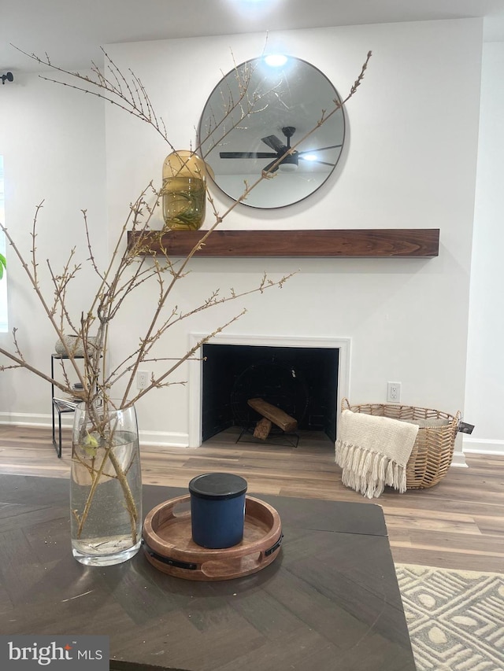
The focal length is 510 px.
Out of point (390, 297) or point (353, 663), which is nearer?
point (353, 663)

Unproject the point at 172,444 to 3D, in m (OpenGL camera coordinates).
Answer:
(-0.48, -0.66, -3.02)

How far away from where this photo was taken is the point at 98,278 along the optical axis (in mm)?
3436

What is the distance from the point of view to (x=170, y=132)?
288cm

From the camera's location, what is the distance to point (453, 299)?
270 cm

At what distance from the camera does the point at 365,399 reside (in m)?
2.81

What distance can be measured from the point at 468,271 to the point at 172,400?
5.94ft

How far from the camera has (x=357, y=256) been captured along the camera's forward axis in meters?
2.66

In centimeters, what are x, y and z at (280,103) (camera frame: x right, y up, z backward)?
(16, 126, -274)

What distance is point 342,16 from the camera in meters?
2.57

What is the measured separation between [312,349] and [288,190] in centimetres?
99

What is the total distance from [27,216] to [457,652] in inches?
133

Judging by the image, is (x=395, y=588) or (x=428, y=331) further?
(x=428, y=331)

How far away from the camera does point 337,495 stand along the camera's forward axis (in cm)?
232

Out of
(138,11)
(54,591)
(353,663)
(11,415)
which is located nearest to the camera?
(353,663)

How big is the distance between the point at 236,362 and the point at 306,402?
541 mm

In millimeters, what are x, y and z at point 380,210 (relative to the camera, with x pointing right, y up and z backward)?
(691, 672, -2711)

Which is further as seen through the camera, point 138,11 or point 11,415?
point 11,415

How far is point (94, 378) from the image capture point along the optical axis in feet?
2.75

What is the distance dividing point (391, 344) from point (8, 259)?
264 centimetres

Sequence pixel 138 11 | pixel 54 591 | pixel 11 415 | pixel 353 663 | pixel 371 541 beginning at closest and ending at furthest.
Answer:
1. pixel 353 663
2. pixel 54 591
3. pixel 371 541
4. pixel 138 11
5. pixel 11 415

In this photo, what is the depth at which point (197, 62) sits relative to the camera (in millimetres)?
2814

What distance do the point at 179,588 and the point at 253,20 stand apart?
8.90 feet
